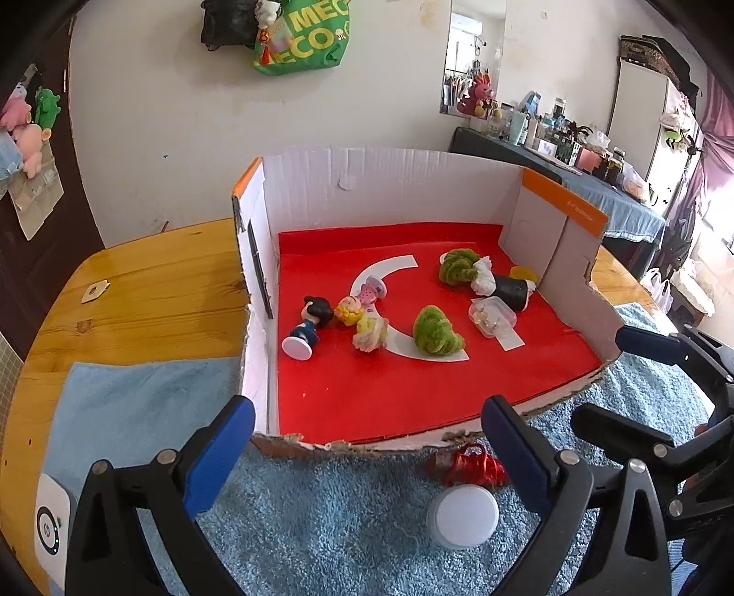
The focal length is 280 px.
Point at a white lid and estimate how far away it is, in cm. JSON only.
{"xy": [464, 514], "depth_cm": 11.6}
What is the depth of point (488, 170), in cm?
25.2
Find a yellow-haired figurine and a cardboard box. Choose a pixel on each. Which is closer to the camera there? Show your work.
Yellow-haired figurine: at (347, 311), depth ≈ 20.7 cm
Cardboard box: at (312, 187), depth ≈ 23.7 cm
Compare the depths: 20.7 < 23.7
Answer: yellow-haired figurine
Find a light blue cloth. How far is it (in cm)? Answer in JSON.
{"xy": [337, 526], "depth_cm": 11.9}
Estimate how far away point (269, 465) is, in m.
0.141
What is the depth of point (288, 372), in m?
0.182
